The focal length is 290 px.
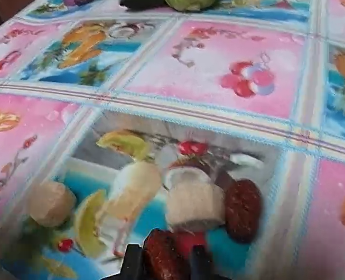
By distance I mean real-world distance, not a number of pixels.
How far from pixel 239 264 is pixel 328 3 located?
12.93 inches

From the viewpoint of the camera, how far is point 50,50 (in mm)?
302

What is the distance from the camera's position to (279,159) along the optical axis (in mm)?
155

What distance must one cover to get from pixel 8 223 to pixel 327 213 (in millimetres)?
180

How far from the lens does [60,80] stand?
0.249 meters

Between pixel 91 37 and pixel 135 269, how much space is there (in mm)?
271

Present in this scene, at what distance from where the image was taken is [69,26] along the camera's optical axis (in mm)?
343

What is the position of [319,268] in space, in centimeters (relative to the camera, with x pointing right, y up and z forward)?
(6.7, -5.6, 11.1)

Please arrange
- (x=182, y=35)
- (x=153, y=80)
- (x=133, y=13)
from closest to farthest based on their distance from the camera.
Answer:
(x=153, y=80), (x=182, y=35), (x=133, y=13)

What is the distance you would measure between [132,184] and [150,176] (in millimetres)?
11

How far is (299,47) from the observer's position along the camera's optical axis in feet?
0.766

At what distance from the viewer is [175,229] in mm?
123

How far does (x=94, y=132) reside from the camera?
7.55 inches

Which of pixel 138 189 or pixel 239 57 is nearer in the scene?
pixel 138 189

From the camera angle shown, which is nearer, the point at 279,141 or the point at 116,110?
the point at 279,141

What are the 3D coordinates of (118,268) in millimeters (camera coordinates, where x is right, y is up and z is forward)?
(-25, -60, 126)

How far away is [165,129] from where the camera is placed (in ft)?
0.600
